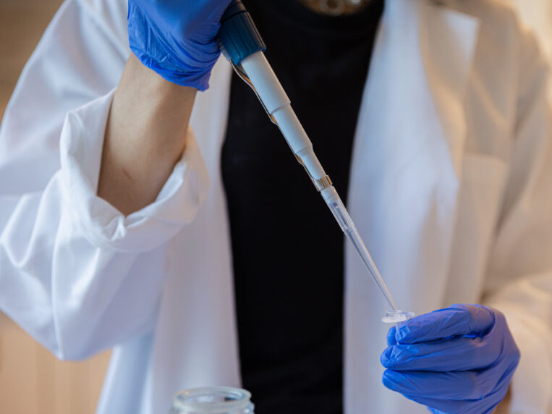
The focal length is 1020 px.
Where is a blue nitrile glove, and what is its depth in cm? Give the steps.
Location: (452, 362)
Edges: (380, 360), (517, 363)
Size in pixels = √((517 − 380)² + (363 − 360)²) = 137 px
True size ≈ 10.3 cm
Distance from the camera = focal length × true size ÷ size in pixels = 1020 × 10.3 ÷ 137 = 76.7 cm
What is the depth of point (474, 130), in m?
1.00
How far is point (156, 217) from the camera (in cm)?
75.5
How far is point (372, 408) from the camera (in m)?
0.94
